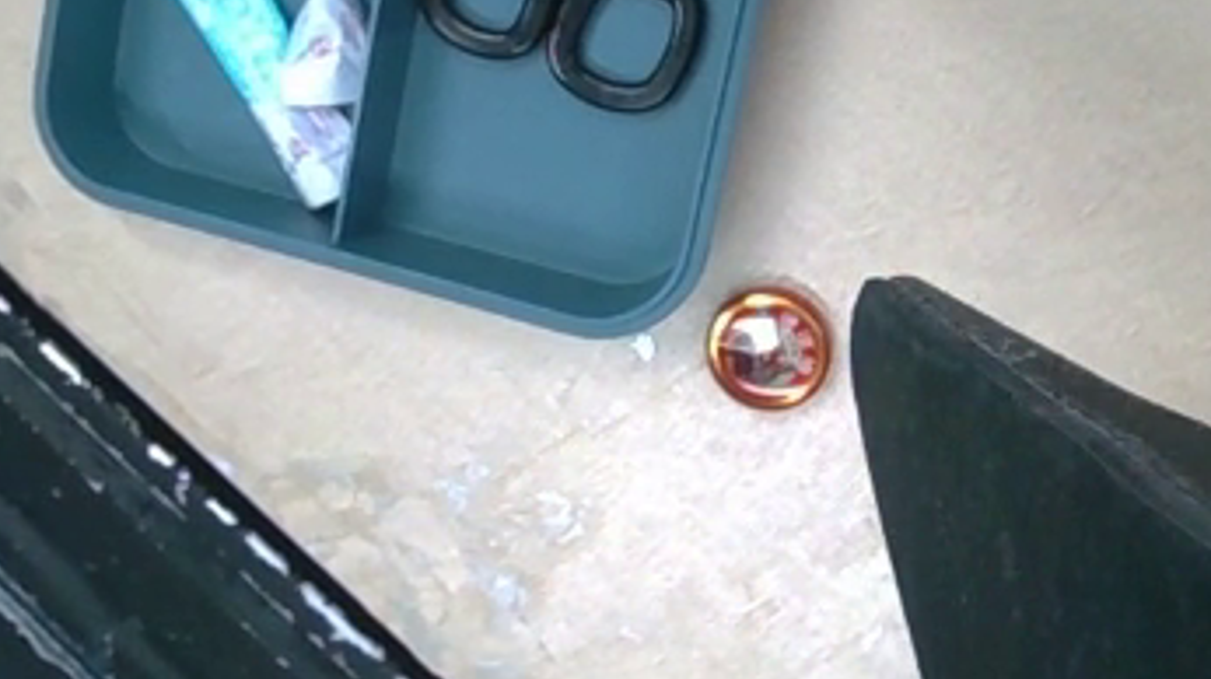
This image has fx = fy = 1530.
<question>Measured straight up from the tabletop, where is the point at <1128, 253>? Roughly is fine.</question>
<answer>0 mm</answer>
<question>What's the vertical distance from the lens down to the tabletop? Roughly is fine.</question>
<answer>325 mm</answer>
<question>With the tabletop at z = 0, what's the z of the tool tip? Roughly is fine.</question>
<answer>188 mm</answer>
